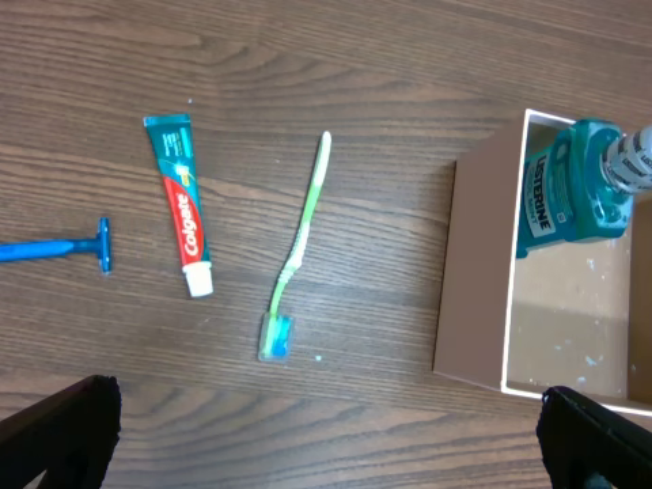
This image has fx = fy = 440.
Prompt: If the image were flipped left-to-right, on which side of the toothpaste tube would the bottle at [599, 167] be, right or left?
Response: left

Prompt: If I crop the image to keep only what lies left of the gripper, will the toothpaste tube still be in the crop?
Response: yes

